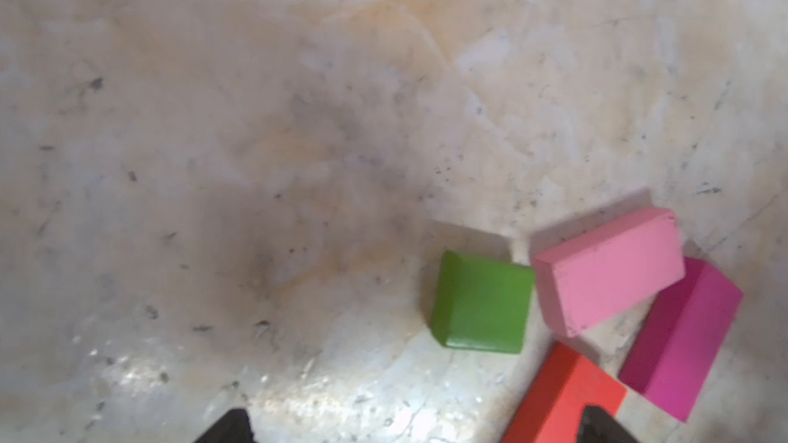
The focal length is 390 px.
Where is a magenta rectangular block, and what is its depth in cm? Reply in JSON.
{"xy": [681, 339], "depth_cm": 16.2}
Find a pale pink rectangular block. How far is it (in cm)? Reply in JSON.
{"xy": [606, 270], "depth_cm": 14.7}
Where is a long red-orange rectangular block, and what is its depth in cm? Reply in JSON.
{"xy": [542, 441], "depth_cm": 14.3}
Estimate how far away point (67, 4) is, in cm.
10.4
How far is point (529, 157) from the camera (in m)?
0.150
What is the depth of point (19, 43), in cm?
10.1
